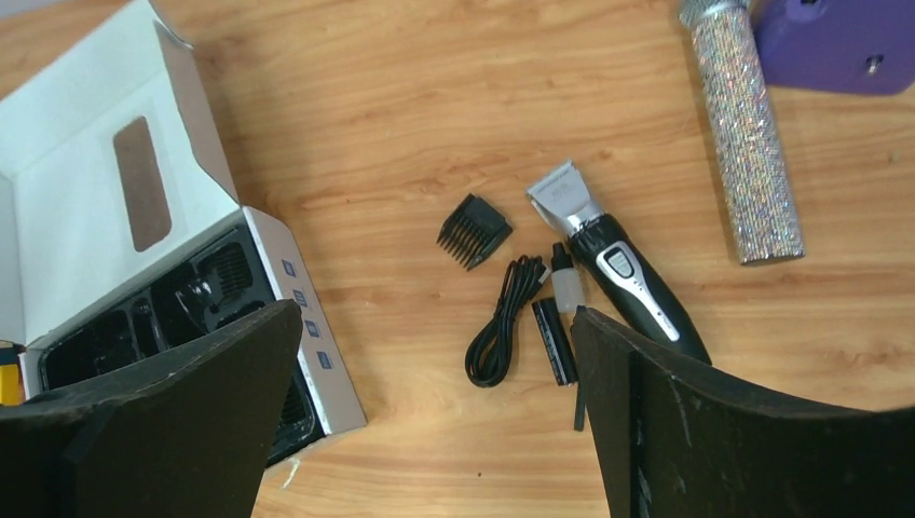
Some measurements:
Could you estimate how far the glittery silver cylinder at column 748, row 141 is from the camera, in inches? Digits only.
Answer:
12.3
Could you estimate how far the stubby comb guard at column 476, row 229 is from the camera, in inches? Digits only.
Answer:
15.1
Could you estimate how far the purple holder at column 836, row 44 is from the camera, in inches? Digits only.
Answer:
11.9
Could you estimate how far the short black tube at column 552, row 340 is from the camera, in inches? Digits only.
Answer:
13.6
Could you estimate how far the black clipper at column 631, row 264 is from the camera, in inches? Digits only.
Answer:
12.5
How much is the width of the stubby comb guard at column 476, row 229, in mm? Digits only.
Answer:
50
